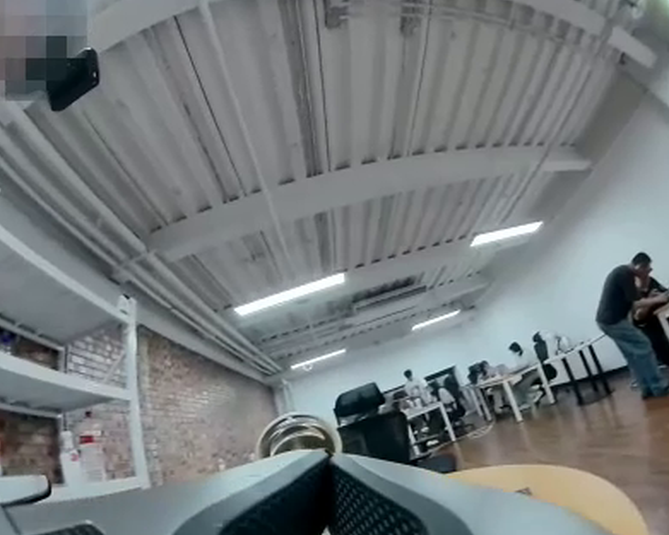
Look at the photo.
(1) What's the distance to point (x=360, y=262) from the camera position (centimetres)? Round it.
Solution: The depth is 358 centimetres.
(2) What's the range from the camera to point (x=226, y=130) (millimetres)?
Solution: I'd say 1702 millimetres.
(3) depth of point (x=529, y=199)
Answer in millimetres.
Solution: Looks like 3370 millimetres.
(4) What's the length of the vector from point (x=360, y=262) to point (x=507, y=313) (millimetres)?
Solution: Straight line: 3189 millimetres.
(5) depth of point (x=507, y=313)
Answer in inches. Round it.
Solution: Its depth is about 173 inches.
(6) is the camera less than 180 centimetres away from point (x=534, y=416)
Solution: no
